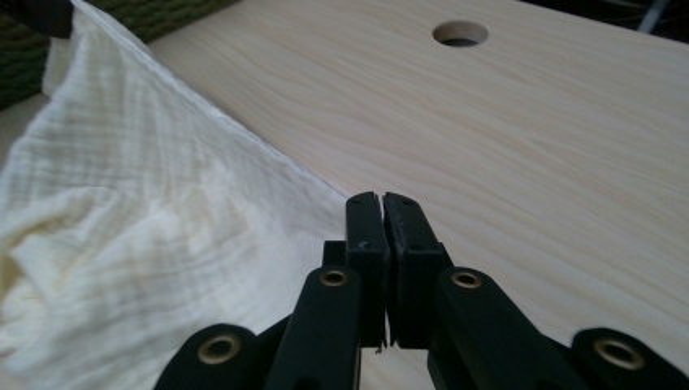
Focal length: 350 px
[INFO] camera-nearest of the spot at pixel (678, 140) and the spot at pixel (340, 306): The spot at pixel (340, 306)
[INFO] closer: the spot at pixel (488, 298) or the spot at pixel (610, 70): The spot at pixel (488, 298)
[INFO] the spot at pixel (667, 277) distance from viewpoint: 16.8 centimeters
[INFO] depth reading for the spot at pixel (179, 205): 20.2 centimeters
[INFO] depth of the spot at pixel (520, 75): 27.2 centimeters
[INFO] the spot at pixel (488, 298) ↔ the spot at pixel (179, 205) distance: 18.4 centimeters
